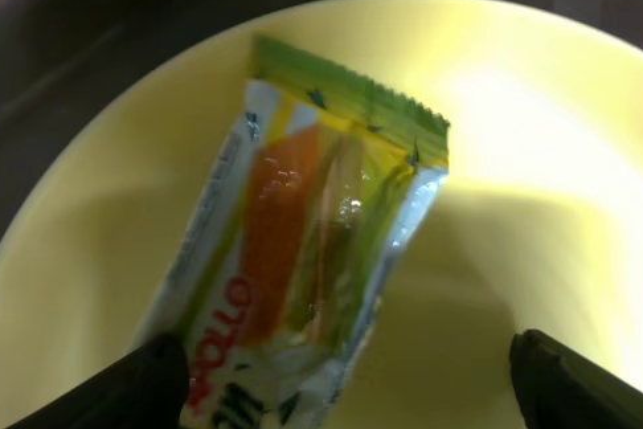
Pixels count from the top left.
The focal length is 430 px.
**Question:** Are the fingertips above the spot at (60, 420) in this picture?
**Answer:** yes

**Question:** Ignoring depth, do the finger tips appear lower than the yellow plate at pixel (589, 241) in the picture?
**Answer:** yes

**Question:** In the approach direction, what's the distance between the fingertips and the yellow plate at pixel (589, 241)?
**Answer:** 18 millimetres

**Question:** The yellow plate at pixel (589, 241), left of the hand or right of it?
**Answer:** right

